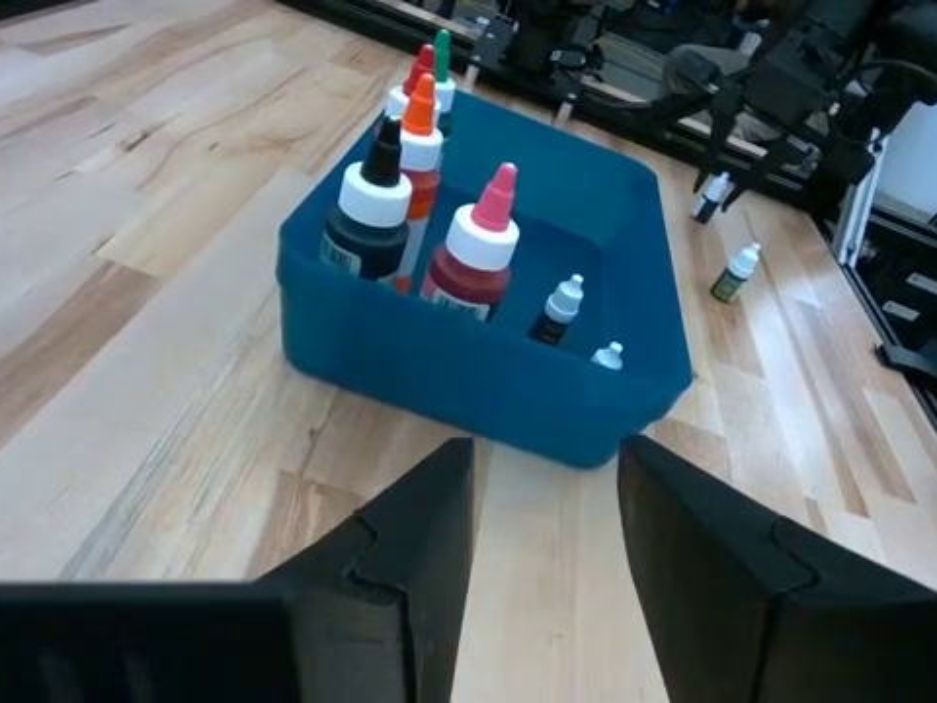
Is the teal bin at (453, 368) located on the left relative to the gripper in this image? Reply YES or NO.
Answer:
YES
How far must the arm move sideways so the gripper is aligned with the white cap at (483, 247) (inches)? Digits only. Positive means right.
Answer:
-0.6
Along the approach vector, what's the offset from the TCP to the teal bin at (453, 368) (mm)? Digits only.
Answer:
163
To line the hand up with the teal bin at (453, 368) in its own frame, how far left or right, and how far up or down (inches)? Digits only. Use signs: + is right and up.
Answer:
-1.1, -1.7
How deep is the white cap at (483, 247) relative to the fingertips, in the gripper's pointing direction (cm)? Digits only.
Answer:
15.3
